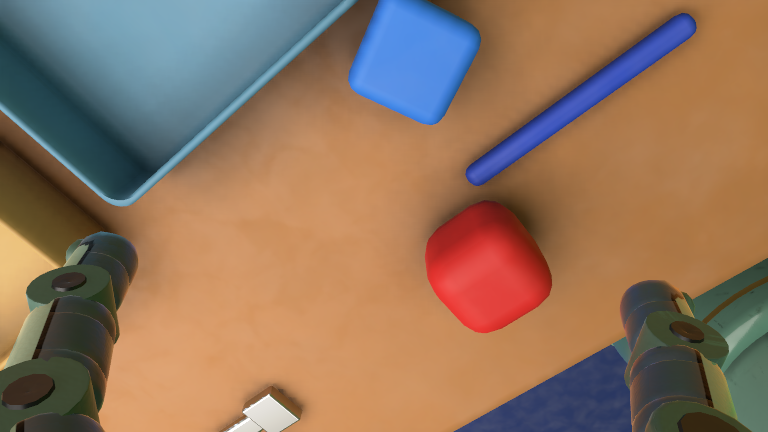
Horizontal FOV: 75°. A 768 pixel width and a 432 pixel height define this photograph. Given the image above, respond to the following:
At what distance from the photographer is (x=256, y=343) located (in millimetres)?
357

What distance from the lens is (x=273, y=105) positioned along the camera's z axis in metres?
0.28

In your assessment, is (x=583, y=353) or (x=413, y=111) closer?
(x=413, y=111)

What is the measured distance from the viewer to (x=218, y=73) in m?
0.27

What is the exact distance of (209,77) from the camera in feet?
0.90

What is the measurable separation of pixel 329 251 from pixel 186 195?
0.09 m

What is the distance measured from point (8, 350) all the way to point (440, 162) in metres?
0.32

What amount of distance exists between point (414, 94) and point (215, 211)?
0.504ft

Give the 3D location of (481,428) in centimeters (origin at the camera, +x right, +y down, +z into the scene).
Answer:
(27.7, 60.4, 142.9)

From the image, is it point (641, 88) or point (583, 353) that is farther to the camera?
point (583, 353)

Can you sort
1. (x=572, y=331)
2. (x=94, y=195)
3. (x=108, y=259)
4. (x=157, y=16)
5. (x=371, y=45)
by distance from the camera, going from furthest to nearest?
1. (x=572, y=331)
2. (x=94, y=195)
3. (x=157, y=16)
4. (x=371, y=45)
5. (x=108, y=259)

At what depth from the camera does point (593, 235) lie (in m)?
0.32

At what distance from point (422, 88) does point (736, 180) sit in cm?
20.9

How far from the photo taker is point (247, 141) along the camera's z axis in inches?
11.53

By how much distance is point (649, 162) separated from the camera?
29.6 cm

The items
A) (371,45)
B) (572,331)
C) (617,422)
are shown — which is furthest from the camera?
(617,422)

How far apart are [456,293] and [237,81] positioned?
0.541ft

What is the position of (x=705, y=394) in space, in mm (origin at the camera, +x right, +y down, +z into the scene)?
(41, 23, 63)

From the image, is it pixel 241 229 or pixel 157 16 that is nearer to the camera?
pixel 157 16

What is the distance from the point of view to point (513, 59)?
10.70 inches

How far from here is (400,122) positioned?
0.29 metres

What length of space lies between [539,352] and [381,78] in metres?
0.23

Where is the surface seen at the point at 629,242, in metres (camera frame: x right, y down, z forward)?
(0.156, 0.017, 0.319)
